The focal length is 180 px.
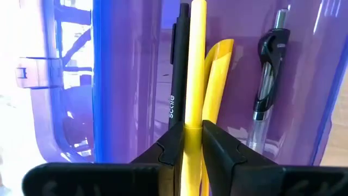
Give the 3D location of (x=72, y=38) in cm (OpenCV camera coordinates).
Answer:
(-11.5, -6.9, 19.5)

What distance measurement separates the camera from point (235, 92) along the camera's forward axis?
0.406ft

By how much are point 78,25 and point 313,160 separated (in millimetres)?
238

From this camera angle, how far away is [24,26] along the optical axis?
0.235 m

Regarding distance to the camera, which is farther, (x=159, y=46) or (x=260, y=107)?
(x=159, y=46)

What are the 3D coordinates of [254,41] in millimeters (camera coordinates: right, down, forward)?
(51, -37, 112)

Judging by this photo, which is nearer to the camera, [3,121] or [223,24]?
[223,24]

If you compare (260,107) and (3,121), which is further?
(3,121)

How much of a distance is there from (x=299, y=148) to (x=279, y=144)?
0.45 inches

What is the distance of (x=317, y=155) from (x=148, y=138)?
12.9 centimetres

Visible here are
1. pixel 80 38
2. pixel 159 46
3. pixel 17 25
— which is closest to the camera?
pixel 159 46

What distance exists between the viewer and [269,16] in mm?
106

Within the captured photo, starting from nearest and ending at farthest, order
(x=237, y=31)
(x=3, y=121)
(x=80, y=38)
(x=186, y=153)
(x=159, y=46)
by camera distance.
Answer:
1. (x=186, y=153)
2. (x=237, y=31)
3. (x=159, y=46)
4. (x=80, y=38)
5. (x=3, y=121)

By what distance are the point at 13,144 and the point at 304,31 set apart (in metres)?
0.454

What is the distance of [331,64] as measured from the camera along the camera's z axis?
0.096m

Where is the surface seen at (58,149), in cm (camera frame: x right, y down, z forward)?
(-16.6, 7.0, 24.6)

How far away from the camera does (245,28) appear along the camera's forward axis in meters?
0.113

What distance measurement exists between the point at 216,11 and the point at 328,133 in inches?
4.06

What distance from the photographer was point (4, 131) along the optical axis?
334 mm

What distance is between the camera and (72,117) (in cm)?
22.2

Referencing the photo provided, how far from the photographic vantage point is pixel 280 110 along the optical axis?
11.3 cm

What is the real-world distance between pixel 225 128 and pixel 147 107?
7.1 centimetres

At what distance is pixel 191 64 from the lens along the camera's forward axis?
100 millimetres
